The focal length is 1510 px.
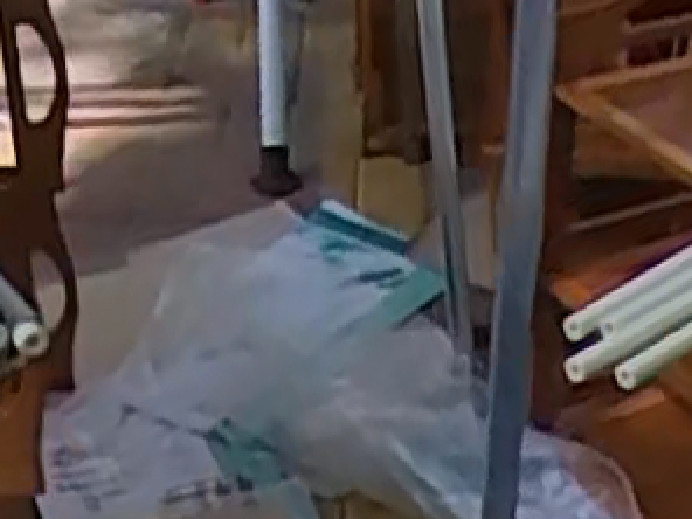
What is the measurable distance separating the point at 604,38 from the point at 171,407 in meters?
0.632

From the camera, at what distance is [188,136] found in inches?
89.85

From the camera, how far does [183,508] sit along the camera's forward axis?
1.555 m

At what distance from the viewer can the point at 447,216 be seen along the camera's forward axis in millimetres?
1820

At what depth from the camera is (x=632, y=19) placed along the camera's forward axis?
1.404 meters

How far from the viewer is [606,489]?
4.540 feet

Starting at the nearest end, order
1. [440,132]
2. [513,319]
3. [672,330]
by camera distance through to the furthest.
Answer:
1. [672,330]
2. [513,319]
3. [440,132]

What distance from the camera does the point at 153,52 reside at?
235.8 centimetres

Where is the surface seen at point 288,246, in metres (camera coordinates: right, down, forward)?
(-0.074, -0.016, 1.969)

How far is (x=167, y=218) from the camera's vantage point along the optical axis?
2239 mm

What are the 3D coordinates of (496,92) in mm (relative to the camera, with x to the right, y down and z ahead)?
(193, -213, 1931)

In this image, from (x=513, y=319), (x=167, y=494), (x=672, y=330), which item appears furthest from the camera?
(x=167, y=494)

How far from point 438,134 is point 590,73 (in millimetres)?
467

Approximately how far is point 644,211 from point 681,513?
1.042 feet

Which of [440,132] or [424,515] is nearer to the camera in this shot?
[424,515]

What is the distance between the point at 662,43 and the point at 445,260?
1.660 feet

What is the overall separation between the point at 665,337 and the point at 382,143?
4.367 ft

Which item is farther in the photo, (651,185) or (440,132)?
(440,132)

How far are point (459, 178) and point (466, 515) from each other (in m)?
0.596

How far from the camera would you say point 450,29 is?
1761 mm

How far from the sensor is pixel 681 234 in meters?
1.555

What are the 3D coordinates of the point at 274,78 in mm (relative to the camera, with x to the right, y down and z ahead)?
(-102, -260, 2191)

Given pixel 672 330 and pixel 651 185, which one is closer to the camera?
pixel 672 330
